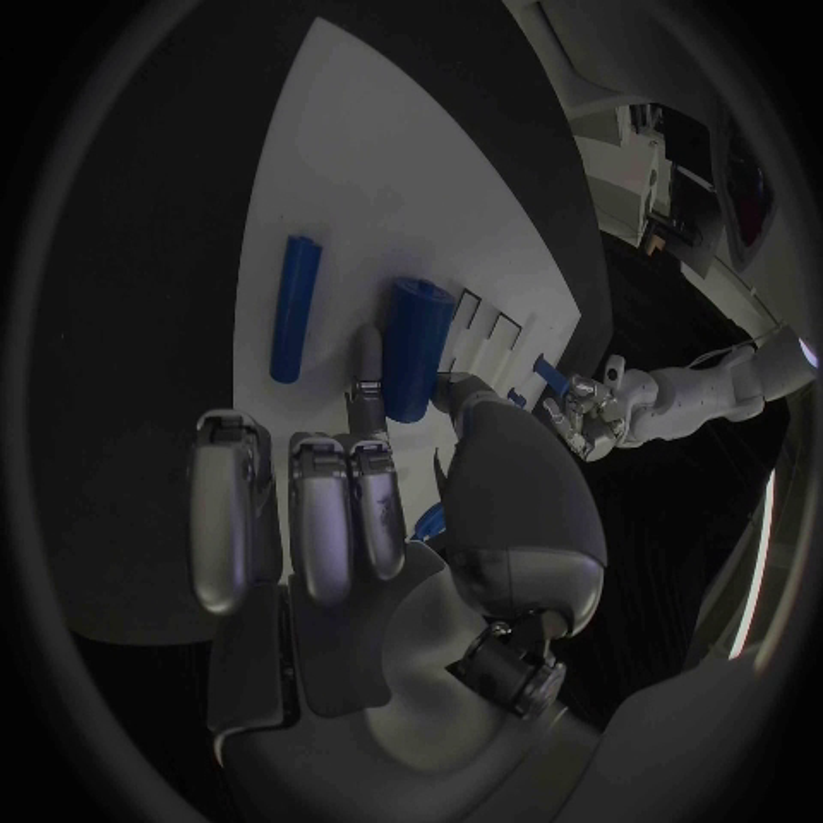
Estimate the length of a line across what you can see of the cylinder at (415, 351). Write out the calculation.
True size ≈ 2.7 cm
Edges: (384, 346), (440, 355)
Apparent size = √((440 − 384)² + (355 − 346)²) = 57 px
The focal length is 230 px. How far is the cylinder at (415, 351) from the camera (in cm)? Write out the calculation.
Distance = focal length × true size / apparent size = 230 × 2.7 / 57 = 10.9 cm
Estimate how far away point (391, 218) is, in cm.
9.4
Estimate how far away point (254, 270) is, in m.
0.075
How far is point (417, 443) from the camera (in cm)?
20.2
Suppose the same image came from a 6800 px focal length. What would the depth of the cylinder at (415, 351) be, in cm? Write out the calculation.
Distance = focal length × true size / apparent size = 6800 × 2.7 / 57 = 322.1 cm
